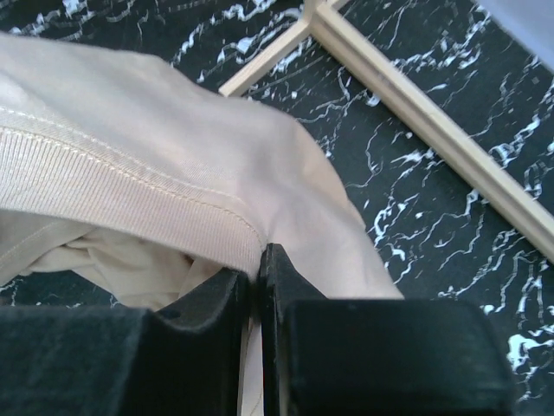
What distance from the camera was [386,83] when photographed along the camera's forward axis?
1.174 feet

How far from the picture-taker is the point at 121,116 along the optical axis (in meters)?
0.135

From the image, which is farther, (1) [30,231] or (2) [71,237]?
(2) [71,237]

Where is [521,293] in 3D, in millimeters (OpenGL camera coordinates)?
(264, -89, -365)

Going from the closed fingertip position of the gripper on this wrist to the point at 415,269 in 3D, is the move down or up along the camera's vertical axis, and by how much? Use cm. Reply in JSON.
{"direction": "down", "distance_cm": 4.5}

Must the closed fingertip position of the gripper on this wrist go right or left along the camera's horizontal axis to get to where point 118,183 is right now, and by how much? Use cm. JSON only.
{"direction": "left", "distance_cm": 4.2}

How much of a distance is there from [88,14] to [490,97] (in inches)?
18.38

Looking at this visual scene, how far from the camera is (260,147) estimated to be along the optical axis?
0.189 metres

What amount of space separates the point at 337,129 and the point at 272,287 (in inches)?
12.07

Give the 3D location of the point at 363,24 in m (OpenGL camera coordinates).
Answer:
(0.101, 0.220, -0.398)

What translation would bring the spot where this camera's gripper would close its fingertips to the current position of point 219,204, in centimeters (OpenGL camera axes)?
(-1.2, 1.9, 3.2)

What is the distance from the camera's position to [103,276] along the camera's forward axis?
0.983 feet

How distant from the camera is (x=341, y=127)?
37.5cm

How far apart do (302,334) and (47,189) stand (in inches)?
3.92

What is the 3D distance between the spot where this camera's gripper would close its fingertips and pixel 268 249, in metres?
0.014

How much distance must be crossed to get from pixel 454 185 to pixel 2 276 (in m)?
0.454

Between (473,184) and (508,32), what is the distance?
20.8 centimetres

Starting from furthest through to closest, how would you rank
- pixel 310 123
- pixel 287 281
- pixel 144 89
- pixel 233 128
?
pixel 310 123
pixel 233 128
pixel 144 89
pixel 287 281

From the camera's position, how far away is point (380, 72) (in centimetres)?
34.5

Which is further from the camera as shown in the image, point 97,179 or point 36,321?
point 97,179

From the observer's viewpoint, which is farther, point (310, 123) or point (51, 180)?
point (310, 123)

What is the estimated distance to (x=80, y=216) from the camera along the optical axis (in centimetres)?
10.3

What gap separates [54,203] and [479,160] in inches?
14.21

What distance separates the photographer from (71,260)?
0.978 feet

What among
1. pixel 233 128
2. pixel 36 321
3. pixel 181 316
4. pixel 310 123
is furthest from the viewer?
pixel 310 123

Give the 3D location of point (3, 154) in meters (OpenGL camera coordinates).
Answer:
(-0.082, 0.017, -0.100)

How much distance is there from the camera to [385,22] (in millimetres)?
401
